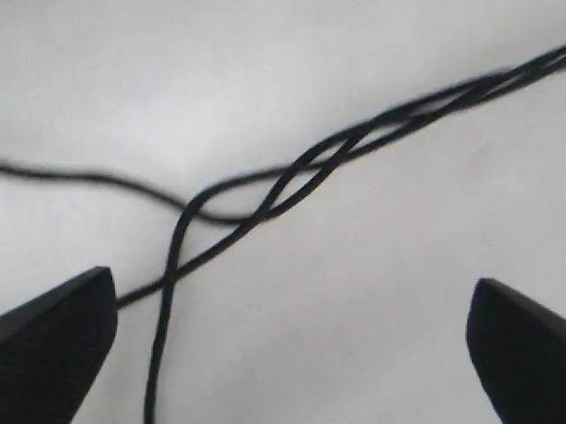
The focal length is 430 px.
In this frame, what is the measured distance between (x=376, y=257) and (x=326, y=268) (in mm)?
38

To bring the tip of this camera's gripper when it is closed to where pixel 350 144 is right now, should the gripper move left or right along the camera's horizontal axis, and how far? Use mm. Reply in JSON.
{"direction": "right", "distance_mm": 44}

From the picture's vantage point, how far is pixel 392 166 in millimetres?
309

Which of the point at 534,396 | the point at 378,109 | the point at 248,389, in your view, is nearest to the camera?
the point at 534,396

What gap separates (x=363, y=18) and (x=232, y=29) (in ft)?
0.295

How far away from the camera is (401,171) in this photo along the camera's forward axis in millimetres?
311

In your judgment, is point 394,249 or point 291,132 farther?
point 394,249

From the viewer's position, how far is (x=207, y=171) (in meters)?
0.271

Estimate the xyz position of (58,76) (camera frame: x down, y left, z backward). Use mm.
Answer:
(-66, 125, -245)

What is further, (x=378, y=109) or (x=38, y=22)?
(x=378, y=109)

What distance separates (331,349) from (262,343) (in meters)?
0.049

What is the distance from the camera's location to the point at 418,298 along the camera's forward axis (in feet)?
1.039

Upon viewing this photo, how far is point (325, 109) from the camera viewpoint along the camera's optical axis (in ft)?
0.956

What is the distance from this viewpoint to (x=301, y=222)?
0.952 feet

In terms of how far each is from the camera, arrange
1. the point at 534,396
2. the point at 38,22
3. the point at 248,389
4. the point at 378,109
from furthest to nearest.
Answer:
the point at 378,109, the point at 248,389, the point at 38,22, the point at 534,396

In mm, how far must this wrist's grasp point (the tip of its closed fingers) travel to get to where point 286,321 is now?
175

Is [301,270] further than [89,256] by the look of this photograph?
Yes

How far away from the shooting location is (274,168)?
0.282 m

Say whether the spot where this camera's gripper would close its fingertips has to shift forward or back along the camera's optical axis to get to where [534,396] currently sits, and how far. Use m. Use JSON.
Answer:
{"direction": "back", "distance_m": 0.028}

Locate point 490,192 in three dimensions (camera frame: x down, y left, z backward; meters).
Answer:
(-0.002, -0.158, -0.334)

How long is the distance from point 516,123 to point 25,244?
34.6 cm

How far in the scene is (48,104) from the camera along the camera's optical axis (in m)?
0.244

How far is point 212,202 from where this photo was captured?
273mm

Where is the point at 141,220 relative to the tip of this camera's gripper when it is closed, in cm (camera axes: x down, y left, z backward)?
(-1.9, 8.6, -14.1)

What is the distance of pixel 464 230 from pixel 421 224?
0.123ft

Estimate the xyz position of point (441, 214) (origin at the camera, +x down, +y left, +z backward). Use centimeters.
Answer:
(1.4, -11.7, -32.2)

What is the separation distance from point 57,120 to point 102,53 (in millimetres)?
46
